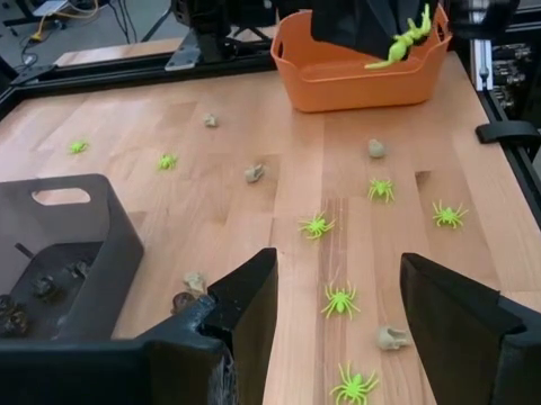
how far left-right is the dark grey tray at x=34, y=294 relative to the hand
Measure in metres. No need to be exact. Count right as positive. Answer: -0.25
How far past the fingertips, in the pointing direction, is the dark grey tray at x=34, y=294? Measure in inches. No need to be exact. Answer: 7
